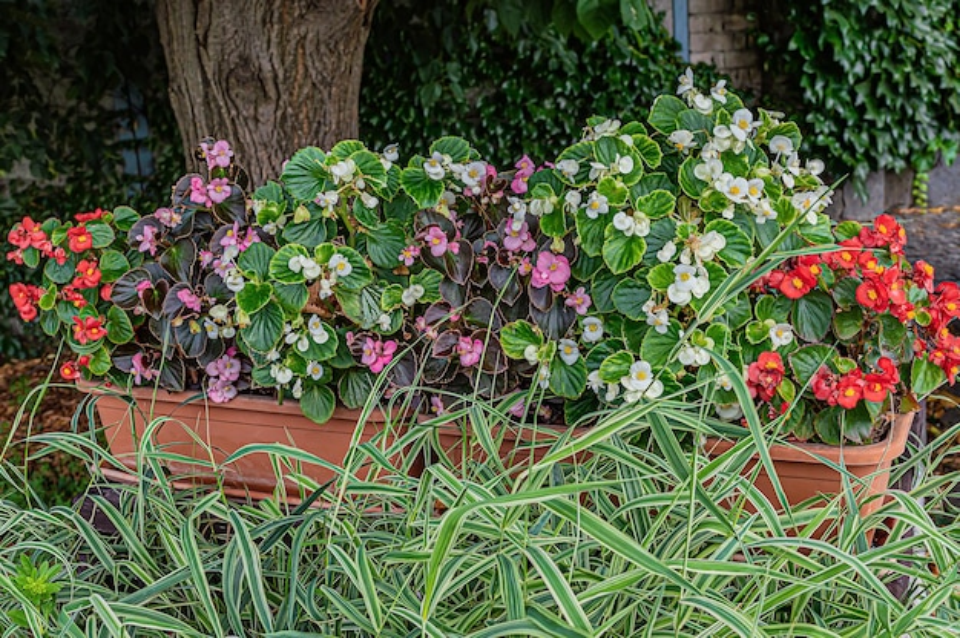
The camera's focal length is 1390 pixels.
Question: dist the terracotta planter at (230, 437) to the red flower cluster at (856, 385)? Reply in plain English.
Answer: approx 0.62 m

